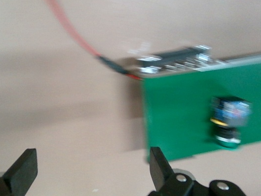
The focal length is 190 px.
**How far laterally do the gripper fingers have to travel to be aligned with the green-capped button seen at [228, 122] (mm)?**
right by 193 mm

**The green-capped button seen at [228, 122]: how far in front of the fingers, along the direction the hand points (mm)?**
about 119 mm

